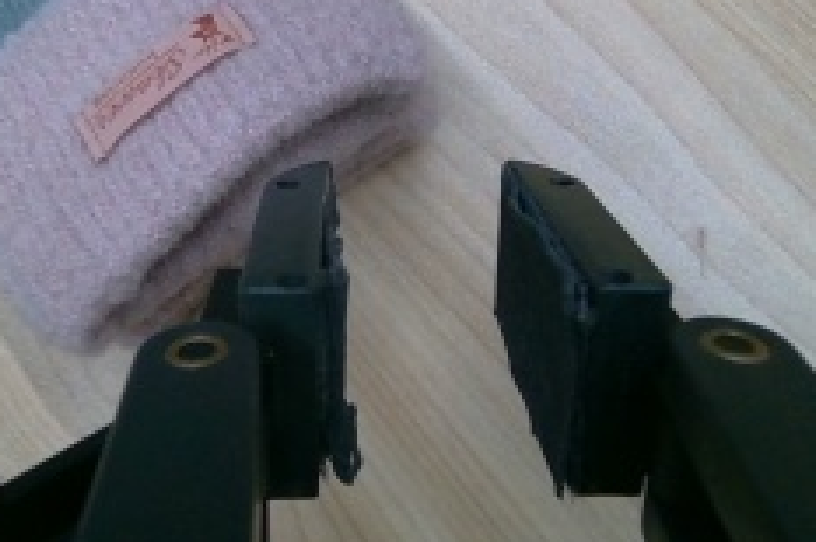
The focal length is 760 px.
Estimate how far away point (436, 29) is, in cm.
16.4
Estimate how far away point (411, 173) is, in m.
0.157
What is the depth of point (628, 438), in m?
0.076
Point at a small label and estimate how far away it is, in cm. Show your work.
Pixel: (162, 78)
Edge pixels: (83, 139), (240, 16)
Span in the image = sqrt((240 - 83)**2 + (139 - 16)**2) = 199 px
Physical span ~ 3.4 cm
Depth = focal length * physical span / span in the image = 760 * 3.4 / 199 = 13.0 cm
